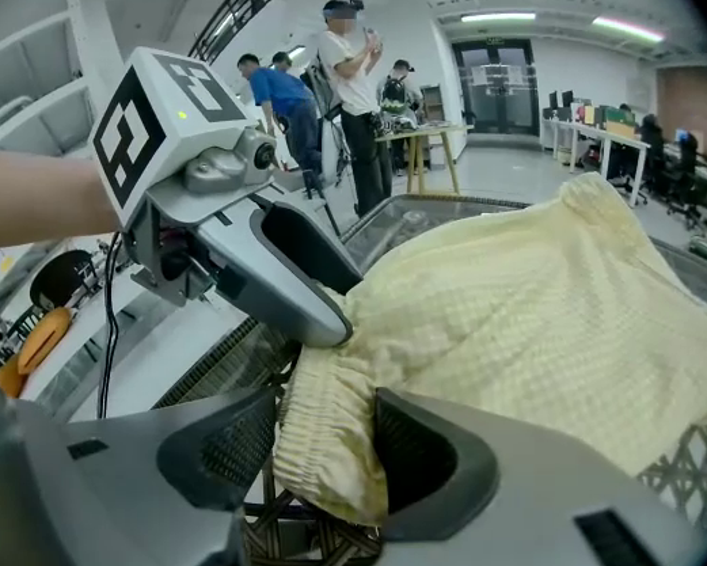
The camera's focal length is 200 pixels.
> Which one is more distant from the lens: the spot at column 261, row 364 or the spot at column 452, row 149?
the spot at column 452, row 149
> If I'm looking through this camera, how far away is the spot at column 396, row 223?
28.4 centimetres
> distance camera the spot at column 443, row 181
239.7 centimetres
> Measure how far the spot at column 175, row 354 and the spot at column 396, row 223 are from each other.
125.4 centimetres
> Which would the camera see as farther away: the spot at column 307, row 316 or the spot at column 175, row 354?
the spot at column 175, row 354
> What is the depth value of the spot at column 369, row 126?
115.5 centimetres
